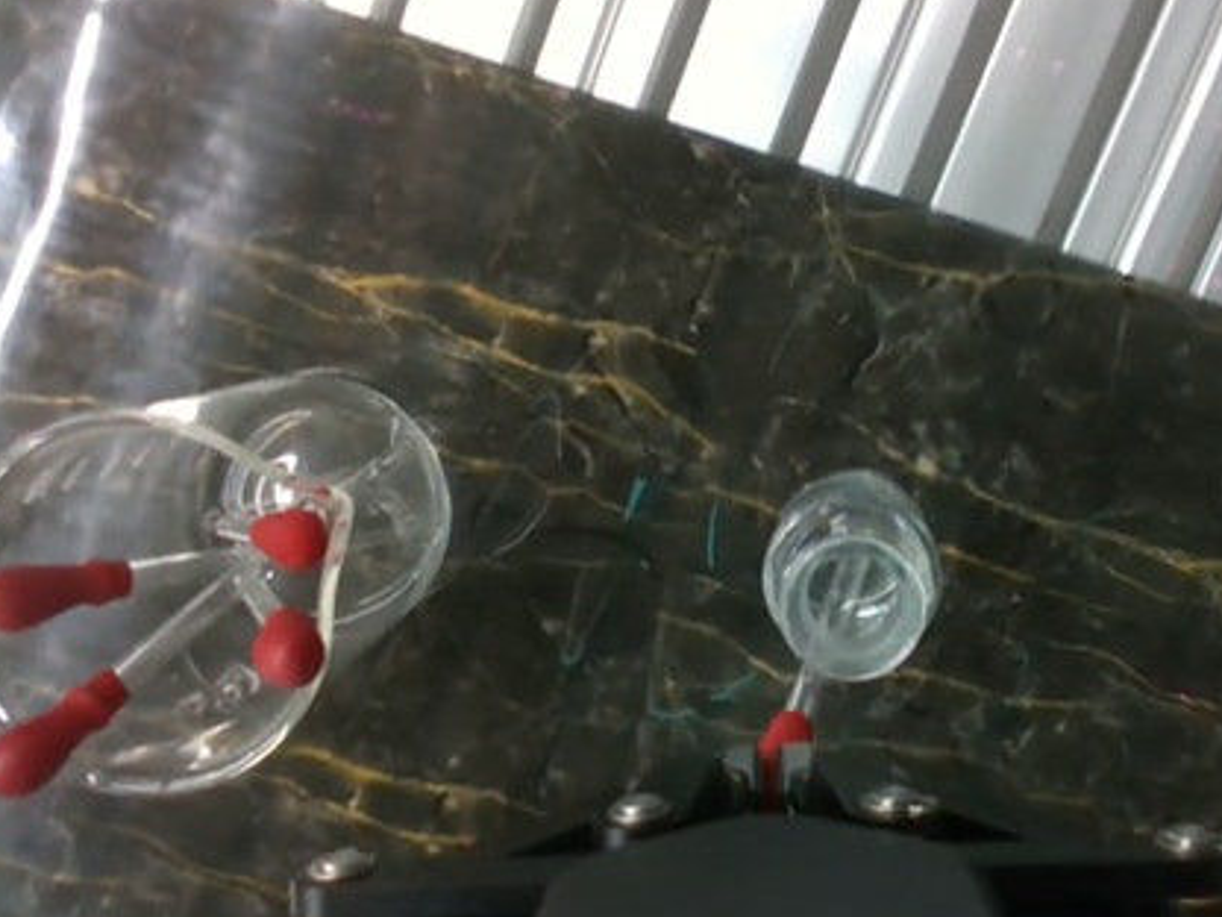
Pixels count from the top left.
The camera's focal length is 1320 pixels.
Question: Which thirds line would the red bulb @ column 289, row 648 have to cross the centre of the frame to reach: left or right?
Answer: Right

Question: If the image centre were the origin and the x-axis pointed right, would the red bulb's x value be negative or positive?
Answer: Negative

